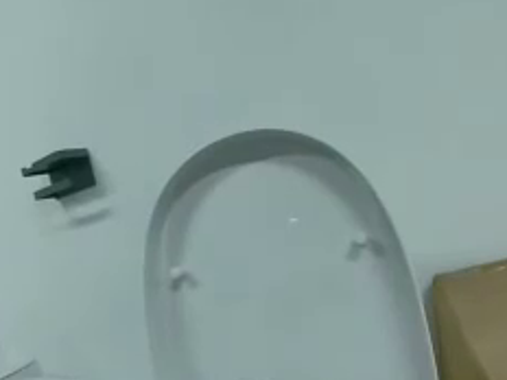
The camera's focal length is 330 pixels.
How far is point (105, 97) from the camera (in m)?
0.736
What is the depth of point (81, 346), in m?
0.924
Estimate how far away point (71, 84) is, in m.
0.757
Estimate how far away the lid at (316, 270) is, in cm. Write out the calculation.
Physical size ≈ 36.5 cm
Edge pixels: (144, 249), (413, 283)
Apparent size = √((413 - 144)² + (283 - 249)²) = 271 px
Distance = focal length · physical size / apparent size = 330 · 36.5 / 271 = 44.4 cm
